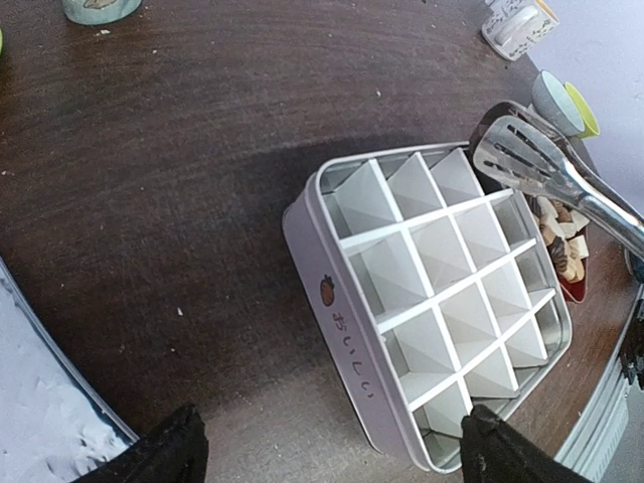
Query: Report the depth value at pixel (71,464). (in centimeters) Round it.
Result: 12 cm
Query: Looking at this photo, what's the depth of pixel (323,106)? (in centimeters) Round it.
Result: 26 cm
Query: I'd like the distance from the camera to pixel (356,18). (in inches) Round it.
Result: 13 in
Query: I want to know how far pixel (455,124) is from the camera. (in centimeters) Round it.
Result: 33 cm
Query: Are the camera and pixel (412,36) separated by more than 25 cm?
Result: yes
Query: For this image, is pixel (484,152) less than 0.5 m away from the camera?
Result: yes
